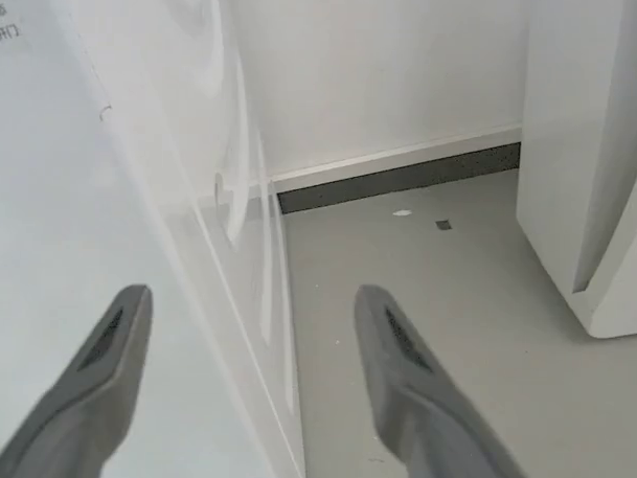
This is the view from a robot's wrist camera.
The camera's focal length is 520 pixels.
> Which object lies further away from the lens, the spot at column 349, row 391 or the spot at column 256, row 351? Tell me briefly.
The spot at column 349, row 391 is further away.
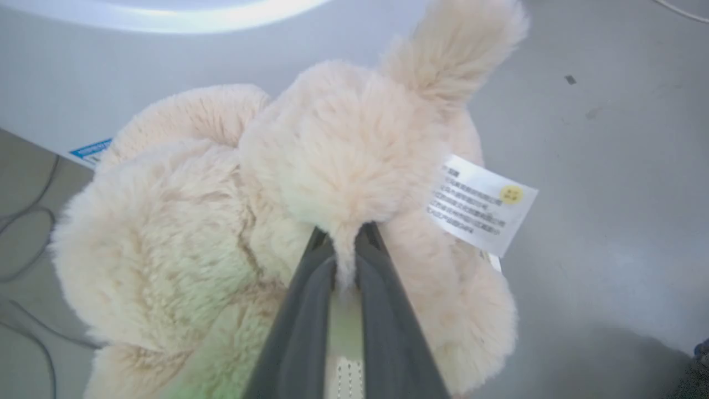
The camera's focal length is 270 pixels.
> Which object lies further away from the lens, the spot at column 616, row 371 or the spot at column 607, row 212? Tell me briefly.
The spot at column 607, row 212 is further away.
